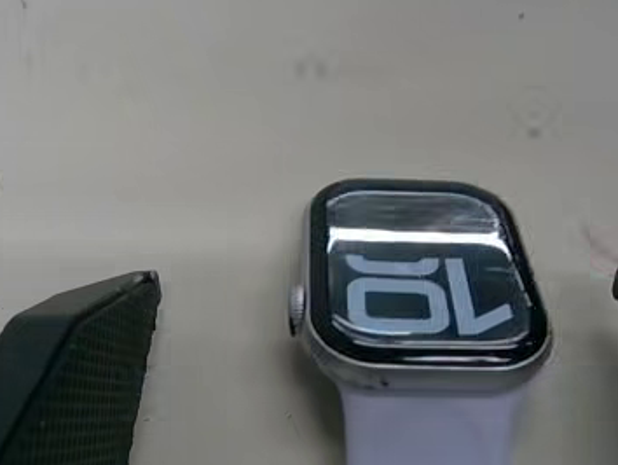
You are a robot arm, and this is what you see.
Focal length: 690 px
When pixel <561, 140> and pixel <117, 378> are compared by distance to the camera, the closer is pixel <117, 378>.
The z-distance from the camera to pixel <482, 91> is one hundred forty-six millimetres.
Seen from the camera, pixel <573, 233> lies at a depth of one hundred twenty-five millimetres.
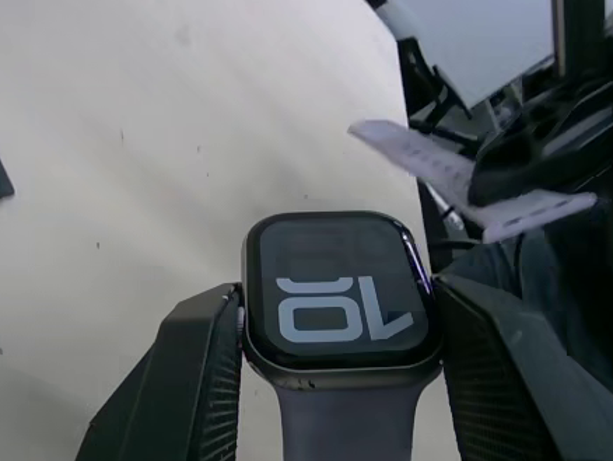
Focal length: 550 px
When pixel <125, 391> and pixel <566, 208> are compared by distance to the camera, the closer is pixel <125, 391>.
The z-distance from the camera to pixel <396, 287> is one hundred one millimetres.
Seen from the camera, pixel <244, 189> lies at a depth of two hundred forty-one millimetres.
